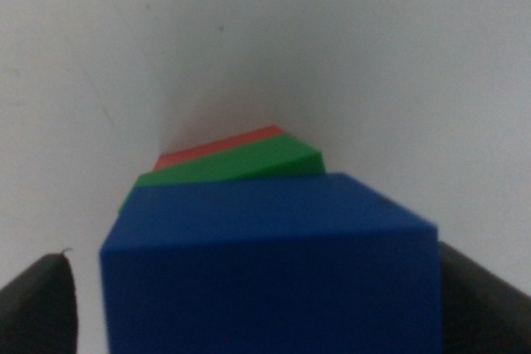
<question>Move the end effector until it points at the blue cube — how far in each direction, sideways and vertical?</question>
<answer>0.3 cm right; 1.0 cm up</answer>
